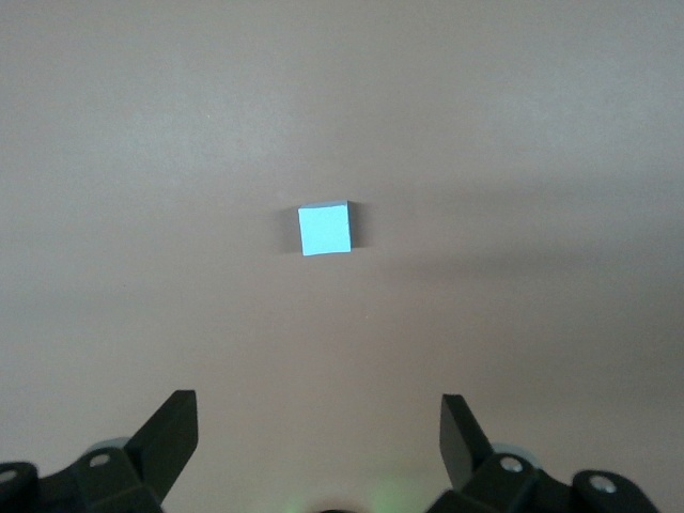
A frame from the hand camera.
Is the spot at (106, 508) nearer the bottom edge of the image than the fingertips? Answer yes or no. Yes.
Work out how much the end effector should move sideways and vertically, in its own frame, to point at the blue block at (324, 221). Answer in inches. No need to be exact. Shift 1 in left and 3 in up.
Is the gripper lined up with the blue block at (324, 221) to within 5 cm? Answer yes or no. no
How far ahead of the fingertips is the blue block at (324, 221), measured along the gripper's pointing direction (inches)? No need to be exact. Around 14 in forward.
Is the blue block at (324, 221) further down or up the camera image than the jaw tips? The blue block at (324, 221) is further up in the camera image.
